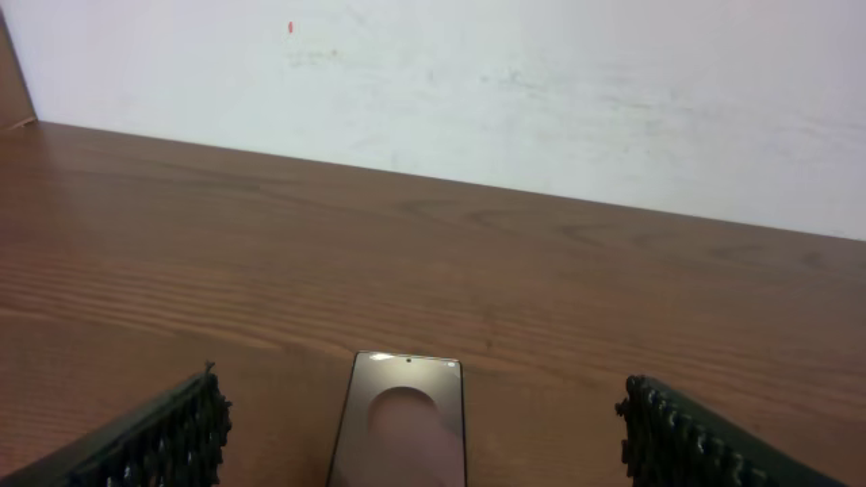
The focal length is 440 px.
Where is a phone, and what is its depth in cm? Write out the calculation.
Location: (401, 434)
Edge pixels: (341, 419), (463, 419)
Apparent span = 463 - 341 = 122 px
Real span ≈ 7.8 cm
Depth = focal length · real span / apparent span = 440 · 7.8 / 122 = 28.1 cm
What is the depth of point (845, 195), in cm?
63.3
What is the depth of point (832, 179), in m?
0.62
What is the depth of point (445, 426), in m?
0.28
